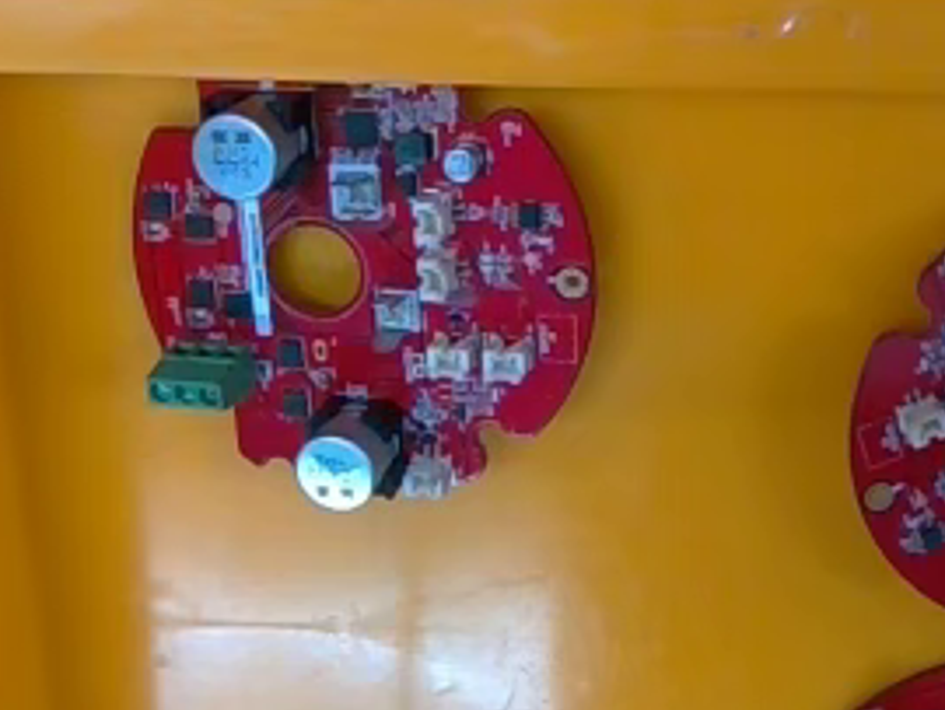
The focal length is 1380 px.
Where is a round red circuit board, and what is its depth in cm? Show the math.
Pixel: (484, 285)
Endpoints: (141, 290), (593, 290)
Size in the image = 593 - 141 = 452 px
Actual size ≈ 8.9 cm
Depth = focal length * actual size / size in the image = 1380 * 8.9 / 452 = 27.2 cm
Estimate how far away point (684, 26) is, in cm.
19.1
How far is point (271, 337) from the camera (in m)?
0.268
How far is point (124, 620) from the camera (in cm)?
29.9
